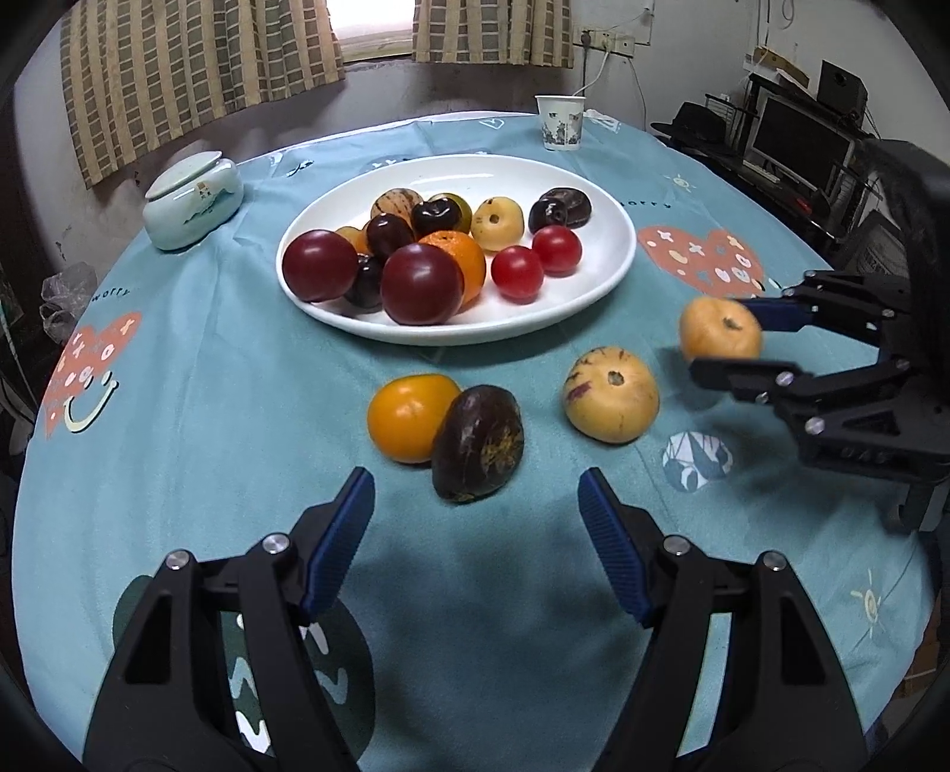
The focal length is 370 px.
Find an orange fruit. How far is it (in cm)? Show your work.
Position in the image: (407, 416)
Endpoints: (388, 458), (426, 374)
Span in the image = √((426 - 388)² + (458 - 374)²) = 92 px
Real span ≈ 3.7 cm
Depth = focal length × real span / span in the image = 370 × 3.7 / 92 = 14.9 cm
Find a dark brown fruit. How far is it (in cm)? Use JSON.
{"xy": [478, 443], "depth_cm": 12.5}
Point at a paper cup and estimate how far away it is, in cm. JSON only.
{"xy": [560, 122], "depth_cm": 40.1}
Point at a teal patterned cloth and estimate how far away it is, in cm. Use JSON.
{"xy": [208, 380], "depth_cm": 18.1}
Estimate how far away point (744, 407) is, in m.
0.175
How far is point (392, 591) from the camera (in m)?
0.120
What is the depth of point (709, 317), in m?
0.146
